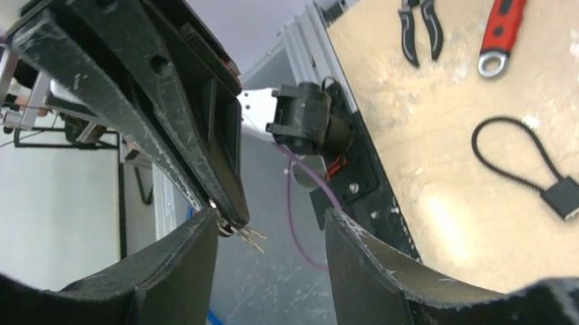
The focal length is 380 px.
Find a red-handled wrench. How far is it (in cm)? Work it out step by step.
Pixel: (505, 18)
Endpoints: (495, 0), (523, 8)
Apparent size = √((523 − 495)² + (8 − 0)²) = 29 px
Actual size ≈ 3.3 cm
Depth = focal length × actual size ÷ apparent size = 380 × 3.3 ÷ 29 = 43.2 cm
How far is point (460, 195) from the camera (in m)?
0.459
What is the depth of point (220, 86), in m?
0.210
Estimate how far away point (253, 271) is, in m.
0.662
